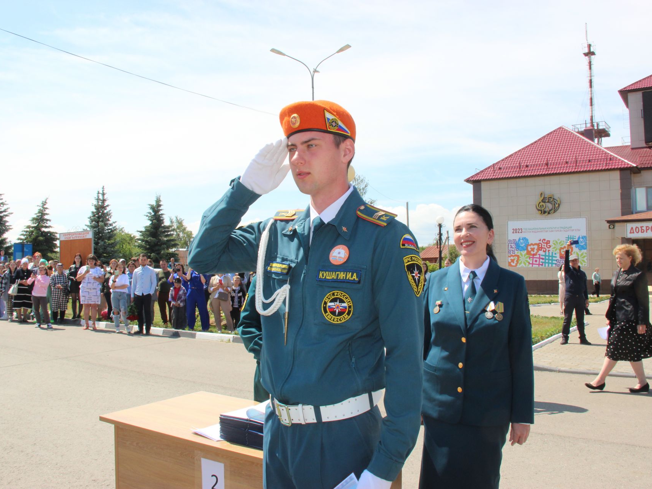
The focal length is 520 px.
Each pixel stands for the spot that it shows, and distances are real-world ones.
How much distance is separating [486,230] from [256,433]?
1779 mm

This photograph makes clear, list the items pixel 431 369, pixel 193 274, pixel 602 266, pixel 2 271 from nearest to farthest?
pixel 431 369, pixel 193 274, pixel 2 271, pixel 602 266

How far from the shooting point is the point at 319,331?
180 centimetres

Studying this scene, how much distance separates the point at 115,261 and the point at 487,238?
13695mm

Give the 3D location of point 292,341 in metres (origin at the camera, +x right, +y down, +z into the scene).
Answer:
(-0.12, 0.34, 1.85)

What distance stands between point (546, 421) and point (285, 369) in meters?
5.06

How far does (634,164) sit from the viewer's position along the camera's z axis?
3359 centimetres

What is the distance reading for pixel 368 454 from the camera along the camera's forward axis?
181 cm

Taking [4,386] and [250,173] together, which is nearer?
[250,173]

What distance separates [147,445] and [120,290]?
1208cm

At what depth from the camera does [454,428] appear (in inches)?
107

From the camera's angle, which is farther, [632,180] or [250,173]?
[632,180]

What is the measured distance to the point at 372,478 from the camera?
5.35 ft

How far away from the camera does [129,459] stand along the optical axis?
2964 mm

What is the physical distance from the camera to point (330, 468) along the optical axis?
1748 mm

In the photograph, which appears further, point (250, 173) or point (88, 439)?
point (88, 439)

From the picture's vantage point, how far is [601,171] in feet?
112

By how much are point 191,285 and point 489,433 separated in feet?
39.5

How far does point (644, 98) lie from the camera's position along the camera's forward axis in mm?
37174

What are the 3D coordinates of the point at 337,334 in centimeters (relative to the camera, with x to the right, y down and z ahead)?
(4, 31, 178)

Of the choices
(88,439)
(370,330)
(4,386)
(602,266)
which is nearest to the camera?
(370,330)

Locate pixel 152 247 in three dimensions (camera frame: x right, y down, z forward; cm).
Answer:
(-1545, 29, 4660)

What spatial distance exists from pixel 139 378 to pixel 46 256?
44206 mm
